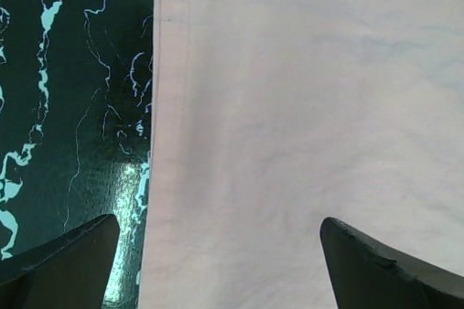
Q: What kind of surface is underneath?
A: It is a dark, glossy, marble-like surface with pale veins.
Q: Along the approach direction, how far must the gripper still advance to reach the cloth @ (323, 141)? Reply in plain English.
A: About 0.163 metres, forward only.
Q: Determine if the cloth @ (323, 141) is positioned left of the end effector.
A: no
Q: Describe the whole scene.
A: A pale pinkish-white cloth covers most of the view, lying on a dark, shiny surface with light veins that shows along the left. Two dark gripper fingers reach in from the lower left and lower right corners. Light reflects off the dark surface near the lower left.
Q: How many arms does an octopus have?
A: An octopus has eight arms.
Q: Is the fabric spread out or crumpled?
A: It is spread out mostly flat, with only faint wrinkles.
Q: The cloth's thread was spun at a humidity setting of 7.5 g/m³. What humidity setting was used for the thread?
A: 7.5 g/m³
